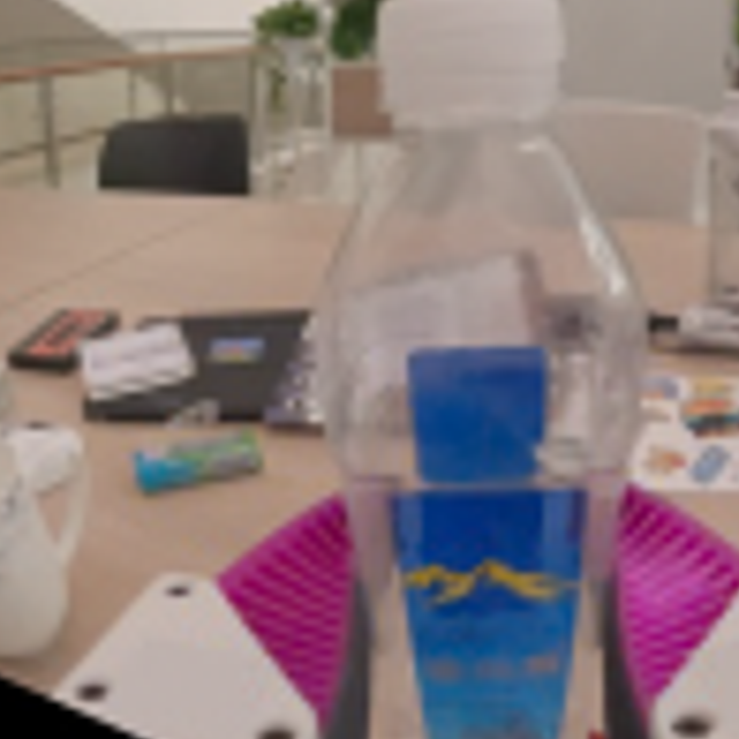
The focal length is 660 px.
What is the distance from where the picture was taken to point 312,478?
41.9 cm

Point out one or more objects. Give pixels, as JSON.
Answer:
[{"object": "clear water bottle", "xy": [486, 403]}]

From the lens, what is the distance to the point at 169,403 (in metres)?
0.492

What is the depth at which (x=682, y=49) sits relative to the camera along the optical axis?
7.588ft

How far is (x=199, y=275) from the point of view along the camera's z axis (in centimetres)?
79.1

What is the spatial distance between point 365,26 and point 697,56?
1616 mm

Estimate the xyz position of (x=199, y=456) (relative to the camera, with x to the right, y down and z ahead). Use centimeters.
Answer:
(-11.0, 5.9, 41.7)

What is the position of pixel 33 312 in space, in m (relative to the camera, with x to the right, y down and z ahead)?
(-0.395, -0.044, 0.697)

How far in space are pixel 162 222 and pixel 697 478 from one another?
945mm

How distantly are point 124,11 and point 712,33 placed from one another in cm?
354.9

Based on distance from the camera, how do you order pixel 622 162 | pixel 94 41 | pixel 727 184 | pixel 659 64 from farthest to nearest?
pixel 94 41, pixel 659 64, pixel 622 162, pixel 727 184

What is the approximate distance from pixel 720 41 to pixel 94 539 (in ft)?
9.428

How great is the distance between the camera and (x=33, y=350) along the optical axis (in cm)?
56.3

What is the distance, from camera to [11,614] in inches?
9.79

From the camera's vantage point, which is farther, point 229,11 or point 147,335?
point 229,11

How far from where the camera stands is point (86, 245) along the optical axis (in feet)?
3.116

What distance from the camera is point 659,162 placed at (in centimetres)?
91.3

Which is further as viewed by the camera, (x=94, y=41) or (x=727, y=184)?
(x=94, y=41)
